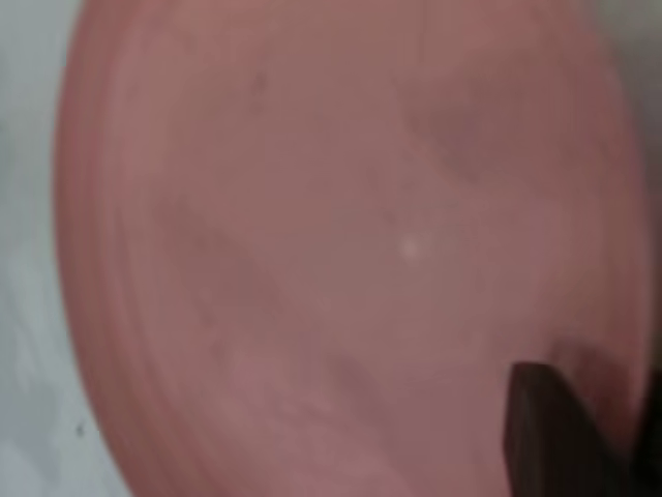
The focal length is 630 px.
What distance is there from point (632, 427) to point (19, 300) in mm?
299

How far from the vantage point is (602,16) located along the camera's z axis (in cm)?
11.5

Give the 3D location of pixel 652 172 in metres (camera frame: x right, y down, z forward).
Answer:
(0.058, -0.015, 0.113)

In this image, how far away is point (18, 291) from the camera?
32.4 cm

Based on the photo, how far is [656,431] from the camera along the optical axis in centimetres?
10.9

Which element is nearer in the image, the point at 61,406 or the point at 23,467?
the point at 61,406

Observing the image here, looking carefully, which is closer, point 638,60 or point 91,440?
point 638,60

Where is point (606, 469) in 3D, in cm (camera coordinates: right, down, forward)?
(3.9, 3.0, 8.8)

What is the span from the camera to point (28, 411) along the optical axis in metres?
0.336

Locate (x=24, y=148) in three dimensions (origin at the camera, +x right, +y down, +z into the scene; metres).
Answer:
(-0.140, -0.049, 0.295)

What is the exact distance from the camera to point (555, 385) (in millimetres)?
112

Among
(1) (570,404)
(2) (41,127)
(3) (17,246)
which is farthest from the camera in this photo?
(3) (17,246)

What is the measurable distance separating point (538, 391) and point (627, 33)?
6.5 centimetres

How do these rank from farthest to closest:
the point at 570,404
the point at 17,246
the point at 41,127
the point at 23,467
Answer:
the point at 23,467, the point at 17,246, the point at 41,127, the point at 570,404

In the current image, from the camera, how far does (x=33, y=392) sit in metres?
0.329

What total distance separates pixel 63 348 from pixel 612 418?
0.820ft

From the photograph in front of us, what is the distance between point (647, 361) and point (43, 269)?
10.40 inches

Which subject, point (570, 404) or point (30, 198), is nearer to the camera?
point (570, 404)

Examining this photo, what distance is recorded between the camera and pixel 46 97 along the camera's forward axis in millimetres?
273

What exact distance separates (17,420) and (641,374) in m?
0.332

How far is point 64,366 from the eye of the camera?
0.298 meters

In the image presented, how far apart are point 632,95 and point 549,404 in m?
0.057

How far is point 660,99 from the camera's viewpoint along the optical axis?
111 millimetres
